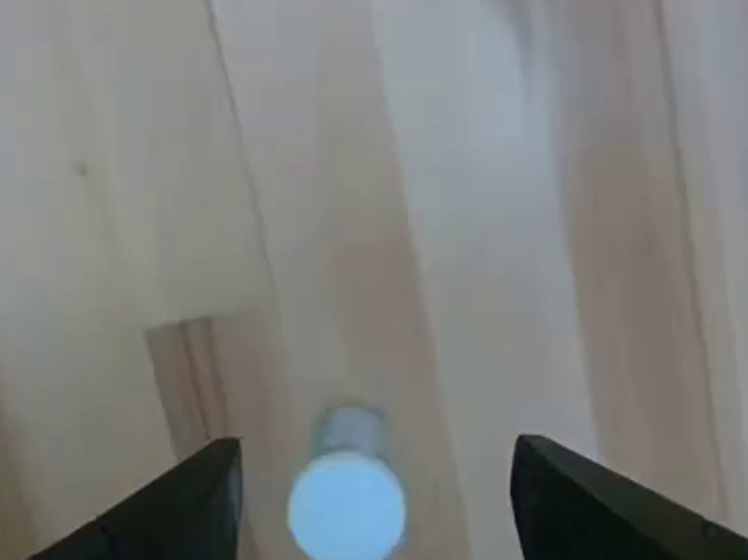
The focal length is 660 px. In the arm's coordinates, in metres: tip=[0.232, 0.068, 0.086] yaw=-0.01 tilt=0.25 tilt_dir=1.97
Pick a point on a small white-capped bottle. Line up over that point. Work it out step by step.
Small white-capped bottle: pixel (349, 511)
Where the gripper would land: (385, 370)
Error right in the picture ~ -0.007 m
Error up in the picture ~ -0.023 m
Picture right, in the arm's axes = (cos(yaw), sin(yaw)) = (cos(-0.01), sin(-0.01)) = (1.000, -0.010)
Picture up, in the arm's axes = (-sin(yaw), cos(yaw)) = (0.010, 1.000)
Move = error right * picture right + error up * picture up = -0.007 * (1.000, -0.010) + (-0.023) * (0.010, 1.000) = (-0.007, -0.023) m
Goal = tip + move = (0.232, 0.068) + (-0.007, -0.023) = (0.225, 0.045) m
Distance to move = sqrt((-0.007)**2 + (-0.023)**2) = 0.024 m
Lined up before moving (within 0.02 m)? 0.024 >= 0.02, so no
